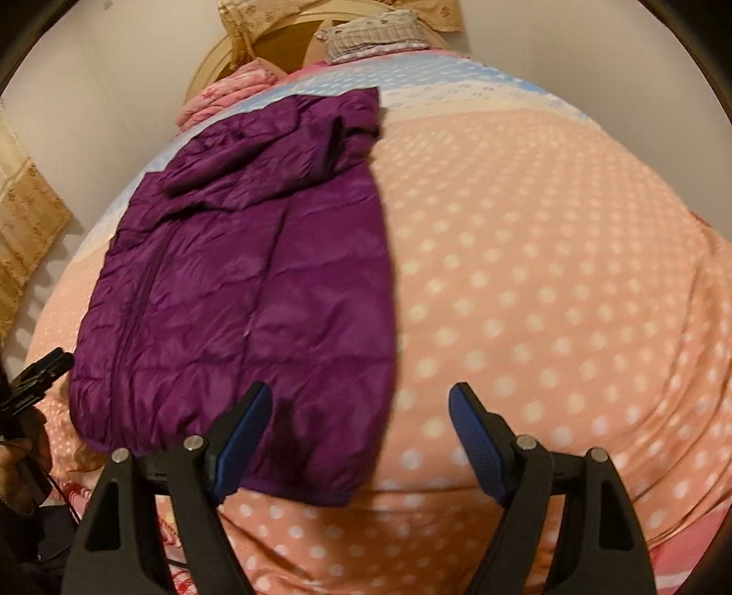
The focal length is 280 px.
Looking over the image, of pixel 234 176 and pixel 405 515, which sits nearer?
pixel 405 515

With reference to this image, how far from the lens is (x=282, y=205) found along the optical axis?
0.207 m

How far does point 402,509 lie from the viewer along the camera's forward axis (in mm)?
101

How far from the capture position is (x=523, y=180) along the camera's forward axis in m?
0.171

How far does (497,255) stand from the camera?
0.147m

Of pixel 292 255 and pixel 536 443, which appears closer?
pixel 536 443

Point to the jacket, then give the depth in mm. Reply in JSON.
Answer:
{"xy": [238, 284], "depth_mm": 168}

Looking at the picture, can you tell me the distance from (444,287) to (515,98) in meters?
0.414

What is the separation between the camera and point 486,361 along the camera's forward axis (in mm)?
123

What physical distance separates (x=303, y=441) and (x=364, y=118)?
0.317 m

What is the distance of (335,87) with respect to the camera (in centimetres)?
55.1

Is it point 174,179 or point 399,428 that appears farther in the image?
point 174,179

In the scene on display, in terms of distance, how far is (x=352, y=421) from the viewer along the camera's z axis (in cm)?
11.6

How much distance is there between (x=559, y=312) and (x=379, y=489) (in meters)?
0.125

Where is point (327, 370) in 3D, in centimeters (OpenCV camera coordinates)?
(-1.4, 2.7, 12.7)

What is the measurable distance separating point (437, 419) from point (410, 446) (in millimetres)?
18

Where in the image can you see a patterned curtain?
(28, 220)

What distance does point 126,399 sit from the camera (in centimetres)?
14.3

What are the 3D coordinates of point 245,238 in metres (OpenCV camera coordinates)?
(-0.082, -0.054, 0.189)
